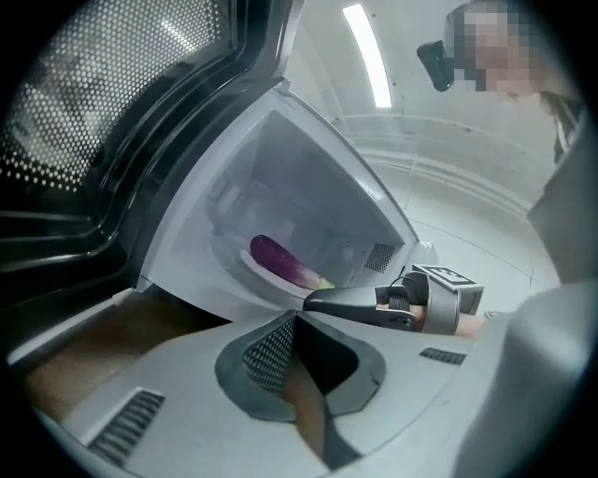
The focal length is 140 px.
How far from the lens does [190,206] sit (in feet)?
0.32

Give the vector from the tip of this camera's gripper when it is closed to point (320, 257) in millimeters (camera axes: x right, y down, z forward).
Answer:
(48, -4, 269)

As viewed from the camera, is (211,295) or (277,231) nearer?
(211,295)

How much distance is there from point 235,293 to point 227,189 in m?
0.24

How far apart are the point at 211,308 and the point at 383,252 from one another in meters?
0.28

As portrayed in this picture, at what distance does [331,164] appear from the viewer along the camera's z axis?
0.498ft

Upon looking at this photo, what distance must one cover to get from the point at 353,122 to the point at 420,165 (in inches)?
57.04

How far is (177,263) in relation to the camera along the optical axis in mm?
103

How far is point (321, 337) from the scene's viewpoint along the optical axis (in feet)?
0.23

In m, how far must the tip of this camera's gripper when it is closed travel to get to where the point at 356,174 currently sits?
0.15

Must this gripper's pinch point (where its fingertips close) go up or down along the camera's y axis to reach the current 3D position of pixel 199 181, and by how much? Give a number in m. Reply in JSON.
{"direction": "up", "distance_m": 0.101}

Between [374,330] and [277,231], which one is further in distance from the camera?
[277,231]

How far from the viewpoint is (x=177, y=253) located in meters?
0.10

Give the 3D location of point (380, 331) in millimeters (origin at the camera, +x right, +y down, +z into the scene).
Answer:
(45, 51, 63)

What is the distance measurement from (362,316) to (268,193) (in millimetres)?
349

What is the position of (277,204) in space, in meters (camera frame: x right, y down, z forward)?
(-0.062, -0.095, 0.381)

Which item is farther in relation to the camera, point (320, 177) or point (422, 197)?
point (422, 197)

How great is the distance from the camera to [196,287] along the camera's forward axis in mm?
111

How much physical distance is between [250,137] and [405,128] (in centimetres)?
290.7

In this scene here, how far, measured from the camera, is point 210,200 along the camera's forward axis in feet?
0.77

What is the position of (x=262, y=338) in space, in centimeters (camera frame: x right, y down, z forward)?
(-2.0, 5.3, 6.5)

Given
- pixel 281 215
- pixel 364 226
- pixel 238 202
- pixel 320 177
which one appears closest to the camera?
pixel 320 177

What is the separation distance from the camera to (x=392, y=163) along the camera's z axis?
1804 mm

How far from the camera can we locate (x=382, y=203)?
17.8 cm

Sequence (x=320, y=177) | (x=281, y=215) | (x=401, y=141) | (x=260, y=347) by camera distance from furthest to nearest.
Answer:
(x=401, y=141) → (x=281, y=215) → (x=320, y=177) → (x=260, y=347)

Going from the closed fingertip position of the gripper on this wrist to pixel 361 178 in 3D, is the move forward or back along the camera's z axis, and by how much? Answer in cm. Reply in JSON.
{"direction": "forward", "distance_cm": 4.9}

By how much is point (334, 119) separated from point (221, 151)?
2.80 m
